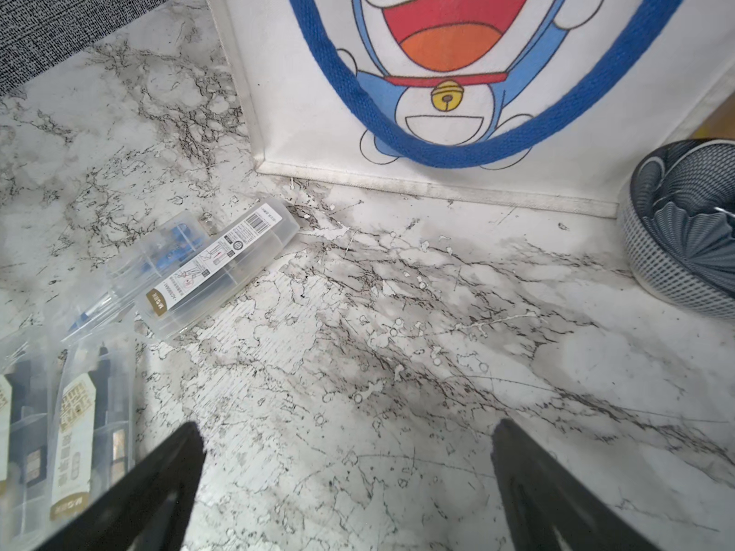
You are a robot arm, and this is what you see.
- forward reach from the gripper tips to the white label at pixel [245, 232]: 167 millimeters
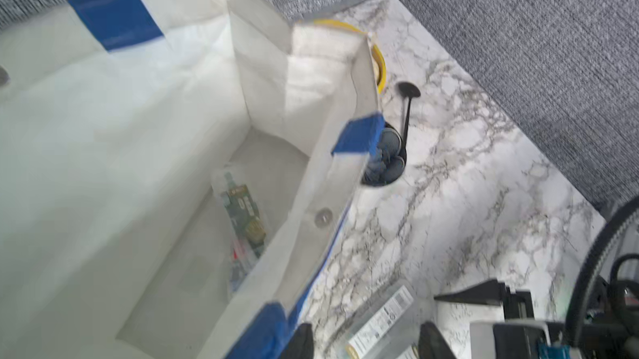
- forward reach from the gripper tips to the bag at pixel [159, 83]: 180 millimeters
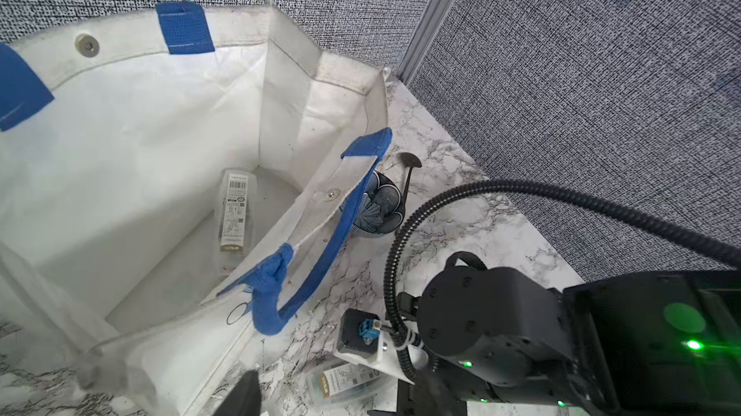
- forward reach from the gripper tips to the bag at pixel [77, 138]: 164 millimeters
